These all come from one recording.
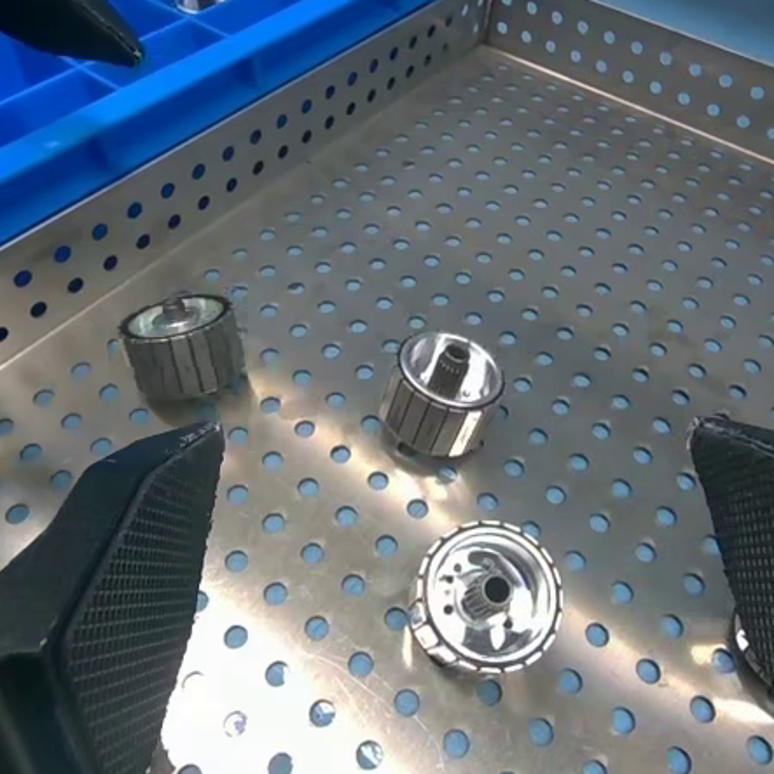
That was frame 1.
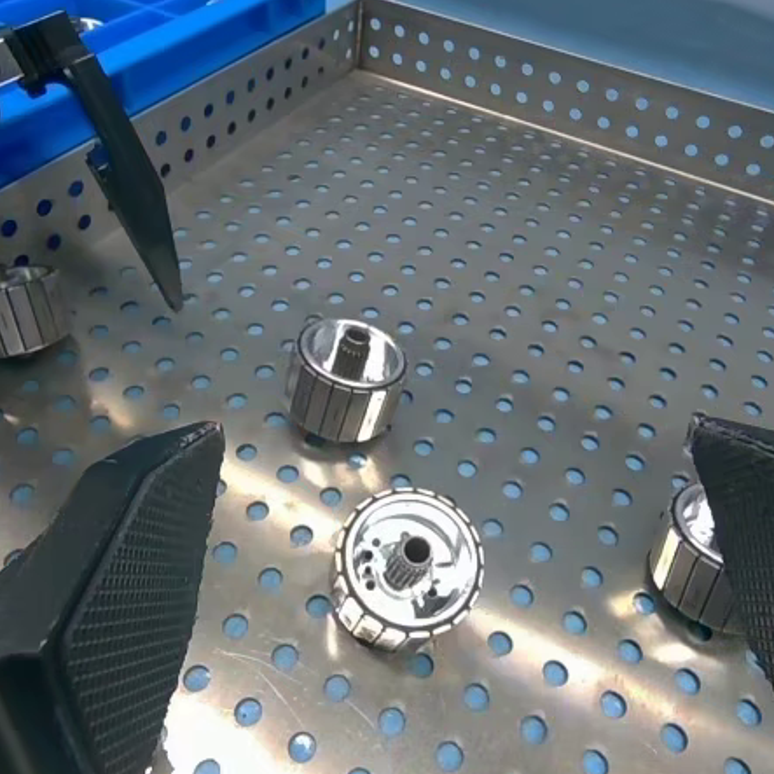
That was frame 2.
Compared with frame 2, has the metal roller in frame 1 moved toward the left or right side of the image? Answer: left
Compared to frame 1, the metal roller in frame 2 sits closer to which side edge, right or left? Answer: right
